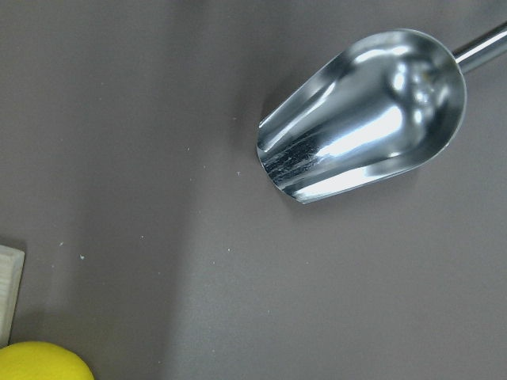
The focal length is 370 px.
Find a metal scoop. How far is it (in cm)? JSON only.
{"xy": [364, 110], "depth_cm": 26.8}
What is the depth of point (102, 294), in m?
0.299
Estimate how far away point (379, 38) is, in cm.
25.7
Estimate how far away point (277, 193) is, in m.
0.294
